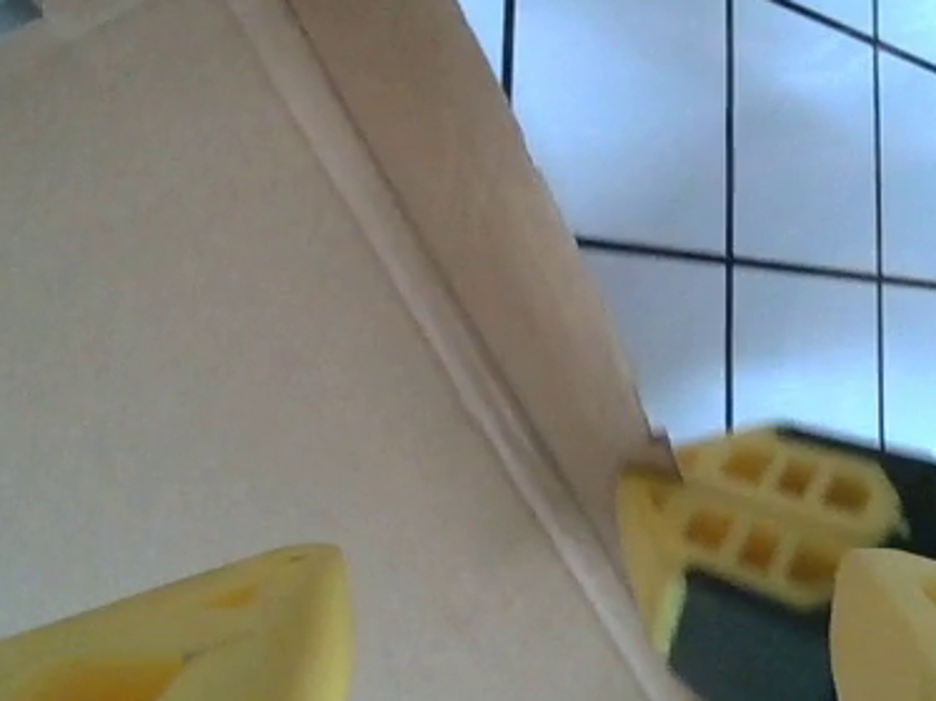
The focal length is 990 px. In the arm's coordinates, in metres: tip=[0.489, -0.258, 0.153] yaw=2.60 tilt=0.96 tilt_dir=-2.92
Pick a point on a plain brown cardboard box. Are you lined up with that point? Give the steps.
Plain brown cardboard box: at (198, 279)
Spot straight below the gripper: (74, 481)
Error right in the picture ≈ 0.022 m
Error up in the picture ≈ 0.040 m
Picture right, in the arm's axes = (cos(yaw), sin(yaw)) = (cos(2.60), sin(2.60)) = (-0.857, 0.516)
Picture up, in the arm's axes = (-sin(yaw), cos(yaw)) = (-0.516, -0.857)
Move = error right × picture right + error up × picture up = 0.022 × (-0.857, 0.516) + 0.040 × (-0.516, -0.857) = (-0.039, -0.023) m
Goal = tip + move = (0.489, -0.258) + (-0.039, -0.023) = (0.450, -0.281) m
Length of the move = √((-0.039)² + (-0.023)²) = 0.045 m
Lined up (within 0.02 m)? 0.045 ≥ 0.02, so no
